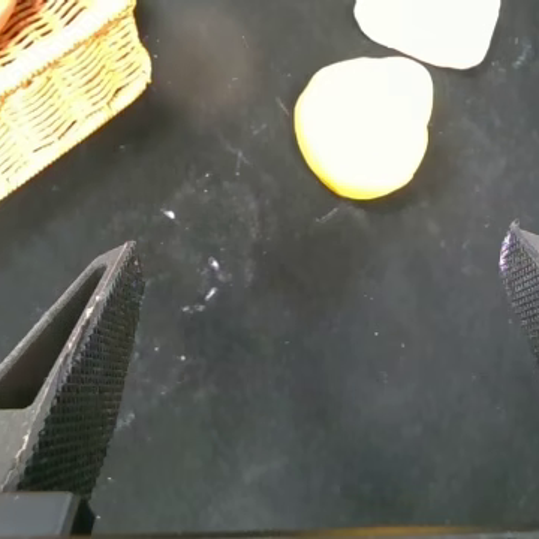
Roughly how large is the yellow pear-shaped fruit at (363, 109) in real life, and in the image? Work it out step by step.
Actual span ≈ 7.1 cm
Opposite edges: (363, 59), (363, 198)
Span in the image = 198 - 59 = 139 px
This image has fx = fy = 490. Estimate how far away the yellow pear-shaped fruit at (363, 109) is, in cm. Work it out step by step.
Distance = focal length * actual span / span in the image = 490 * 7.1 / 139 = 25.0 cm
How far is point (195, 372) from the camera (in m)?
0.239
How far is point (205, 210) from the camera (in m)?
0.264
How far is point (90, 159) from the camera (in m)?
0.265
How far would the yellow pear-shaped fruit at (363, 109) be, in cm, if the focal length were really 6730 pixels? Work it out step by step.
Distance = focal length * actual span / span in the image = 6730 * 7.1 / 139 = 343.8 cm
